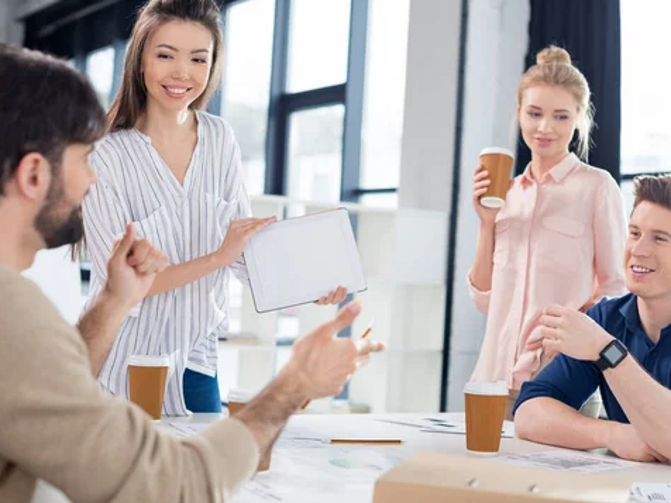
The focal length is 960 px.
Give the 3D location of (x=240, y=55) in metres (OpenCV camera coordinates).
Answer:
(-0.70, -1.44, 7.10)

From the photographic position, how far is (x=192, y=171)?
224 centimetres

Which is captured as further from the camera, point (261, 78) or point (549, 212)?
point (261, 78)

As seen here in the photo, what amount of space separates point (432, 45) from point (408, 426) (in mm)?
3183

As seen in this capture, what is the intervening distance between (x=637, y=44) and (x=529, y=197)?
1607 mm

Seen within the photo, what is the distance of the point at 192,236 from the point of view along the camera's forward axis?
2.20m

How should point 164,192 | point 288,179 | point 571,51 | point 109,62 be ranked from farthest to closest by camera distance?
point 109,62, point 288,179, point 571,51, point 164,192

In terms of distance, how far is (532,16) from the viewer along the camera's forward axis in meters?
4.69

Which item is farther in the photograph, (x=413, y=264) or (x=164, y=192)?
(x=413, y=264)

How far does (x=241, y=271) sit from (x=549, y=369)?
729 millimetres

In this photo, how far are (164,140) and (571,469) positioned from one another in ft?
3.94

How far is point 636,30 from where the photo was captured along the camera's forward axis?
13.9ft

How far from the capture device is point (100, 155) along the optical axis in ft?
7.16

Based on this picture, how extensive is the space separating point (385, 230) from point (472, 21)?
1106 mm

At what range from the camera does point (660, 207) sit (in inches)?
84.3

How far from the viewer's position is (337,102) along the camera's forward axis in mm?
6089

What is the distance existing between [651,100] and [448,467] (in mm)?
3311

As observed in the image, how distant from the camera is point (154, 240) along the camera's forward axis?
2142mm

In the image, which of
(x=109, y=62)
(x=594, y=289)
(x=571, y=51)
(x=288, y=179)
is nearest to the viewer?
(x=594, y=289)

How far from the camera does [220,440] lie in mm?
1118

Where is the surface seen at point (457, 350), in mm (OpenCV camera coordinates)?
(605, 489, 4767)

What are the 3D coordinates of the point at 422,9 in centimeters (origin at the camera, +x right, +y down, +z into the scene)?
(45, -125, 495)
